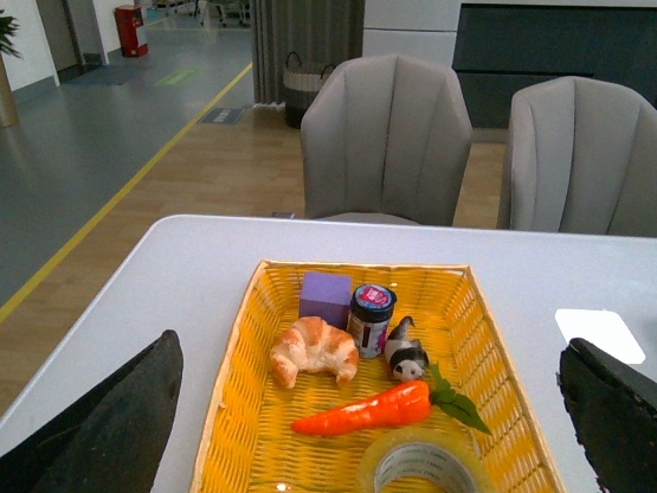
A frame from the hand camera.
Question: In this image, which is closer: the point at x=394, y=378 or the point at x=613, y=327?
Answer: the point at x=394, y=378

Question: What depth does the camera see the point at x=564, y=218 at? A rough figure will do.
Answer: 1147mm

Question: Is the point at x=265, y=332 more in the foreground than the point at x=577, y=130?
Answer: yes

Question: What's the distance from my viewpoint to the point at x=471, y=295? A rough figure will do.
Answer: 575mm

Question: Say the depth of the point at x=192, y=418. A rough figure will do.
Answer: 486mm

